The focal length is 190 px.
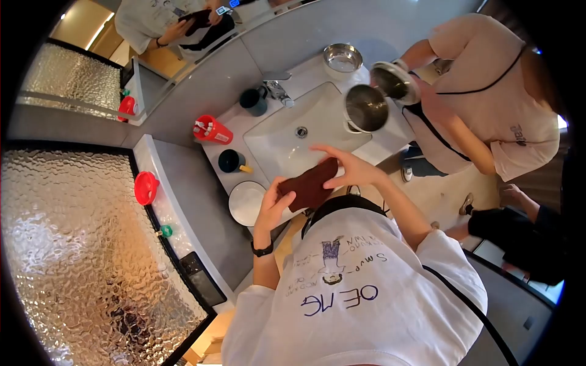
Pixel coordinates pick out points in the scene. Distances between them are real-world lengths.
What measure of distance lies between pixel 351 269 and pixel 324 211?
0.338 metres

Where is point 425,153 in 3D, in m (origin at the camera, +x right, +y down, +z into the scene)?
(0.577, -0.174, 0.617)

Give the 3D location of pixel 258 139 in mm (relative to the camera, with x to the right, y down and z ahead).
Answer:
(-122, -232, 753)

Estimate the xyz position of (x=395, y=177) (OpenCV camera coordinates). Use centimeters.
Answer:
(91.9, -15.2, 141.5)

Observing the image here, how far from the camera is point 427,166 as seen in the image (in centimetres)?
68.8

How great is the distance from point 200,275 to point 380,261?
440mm

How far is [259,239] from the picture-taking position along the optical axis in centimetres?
40.8

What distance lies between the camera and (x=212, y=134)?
1.937ft

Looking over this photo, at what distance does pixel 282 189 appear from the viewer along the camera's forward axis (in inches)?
14.42

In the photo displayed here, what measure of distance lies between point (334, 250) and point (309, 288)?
4.48 inches

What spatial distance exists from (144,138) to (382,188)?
0.702 metres

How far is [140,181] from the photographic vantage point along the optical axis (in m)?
0.420

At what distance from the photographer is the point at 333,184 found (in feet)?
1.282

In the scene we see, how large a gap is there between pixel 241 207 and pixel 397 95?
2.114ft

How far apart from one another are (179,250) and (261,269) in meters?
0.251

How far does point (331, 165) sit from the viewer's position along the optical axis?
1.279ft

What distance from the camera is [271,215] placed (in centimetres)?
37.8

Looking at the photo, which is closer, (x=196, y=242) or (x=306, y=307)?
(x=306, y=307)

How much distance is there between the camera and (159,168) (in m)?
0.473
